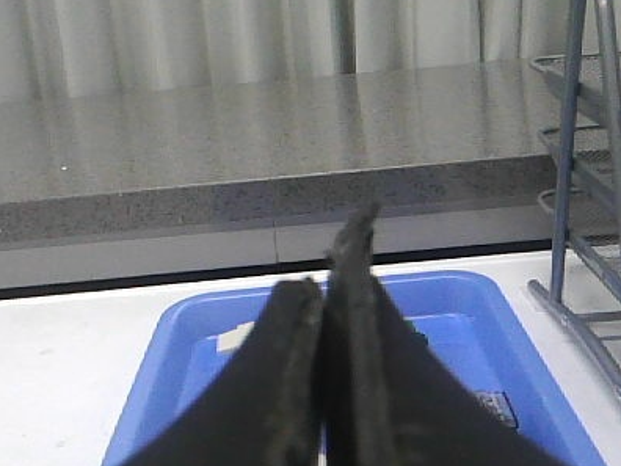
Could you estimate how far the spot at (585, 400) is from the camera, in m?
~0.508 metres
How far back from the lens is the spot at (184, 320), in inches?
~24.1 inches
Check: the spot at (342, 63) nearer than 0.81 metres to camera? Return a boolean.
False
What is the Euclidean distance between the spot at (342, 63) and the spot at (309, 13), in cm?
~10.1 centimetres
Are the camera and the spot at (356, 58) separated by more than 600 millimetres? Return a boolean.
True
